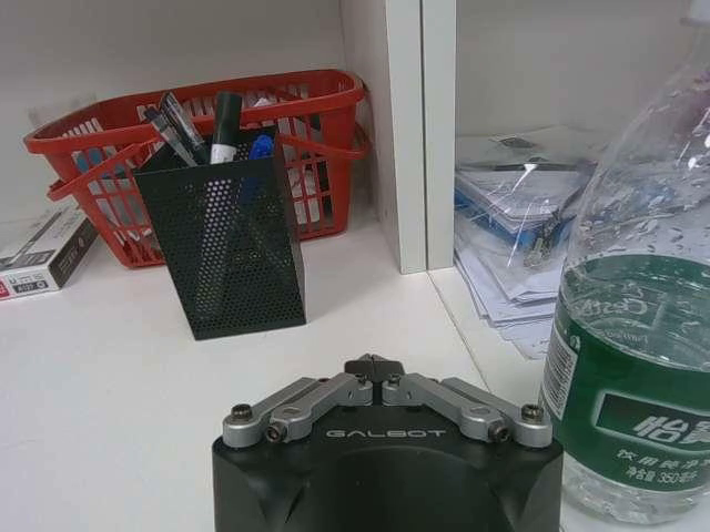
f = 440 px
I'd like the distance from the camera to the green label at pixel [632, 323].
about 0.117 metres
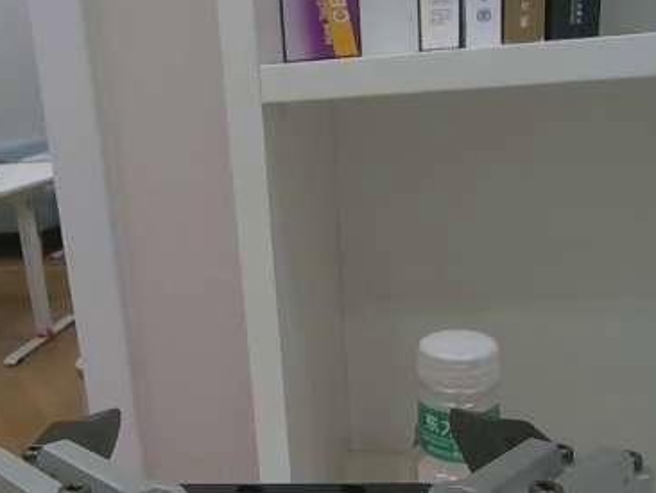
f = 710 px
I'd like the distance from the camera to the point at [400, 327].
about 0.614 metres
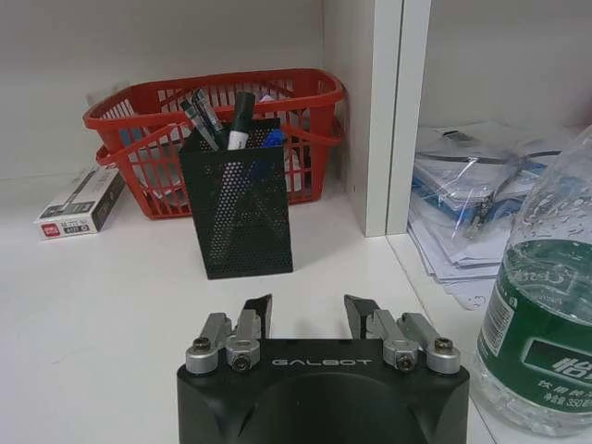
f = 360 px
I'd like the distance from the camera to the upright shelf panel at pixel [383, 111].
about 0.274 metres
